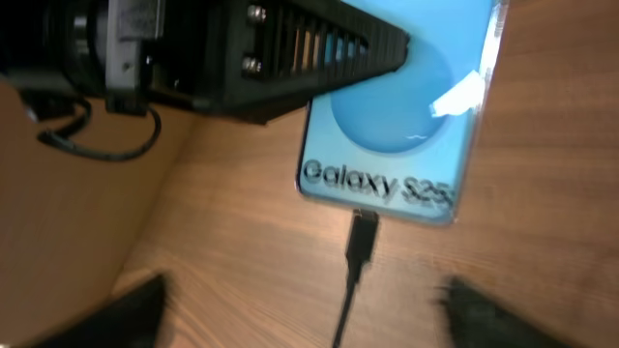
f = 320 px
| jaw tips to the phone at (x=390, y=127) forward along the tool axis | 6.0 cm |
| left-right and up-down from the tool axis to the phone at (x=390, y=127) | right 3.6 cm / up 3.3 cm |
